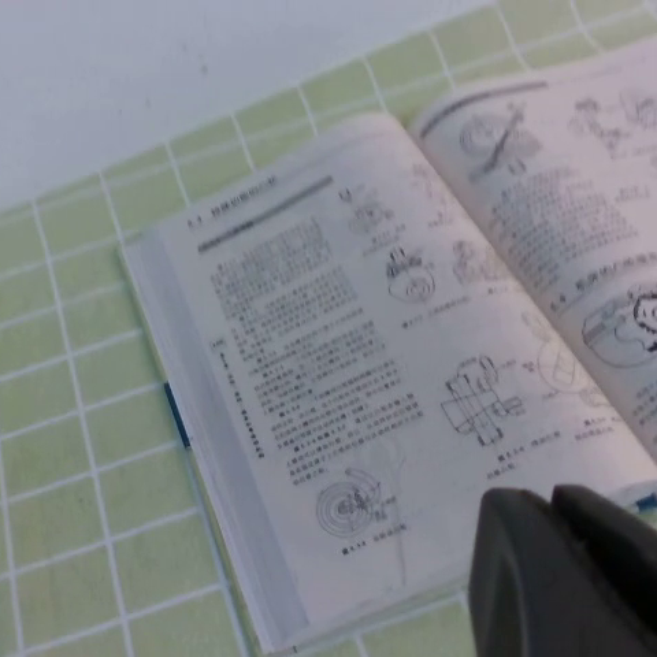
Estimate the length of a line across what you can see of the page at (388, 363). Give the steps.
Real size ≈ 16.8 cm
Edges: (245, 459), (513, 281)
Size in the image = √((513 − 245)² + (459 − 281)²) = 322 px
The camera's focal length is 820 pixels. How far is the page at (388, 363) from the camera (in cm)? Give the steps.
Distance from the camera = focal length × real size ÷ size in the image = 820 × 16.8 ÷ 322 = 42.8 cm
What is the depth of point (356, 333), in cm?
43.8
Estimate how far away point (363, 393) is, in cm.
41.9
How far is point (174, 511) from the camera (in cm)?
42.8
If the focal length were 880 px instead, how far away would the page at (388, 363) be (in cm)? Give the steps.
Distance from the camera = focal length × real size ÷ size in the image = 880 × 16.8 ÷ 322 = 45.9 cm
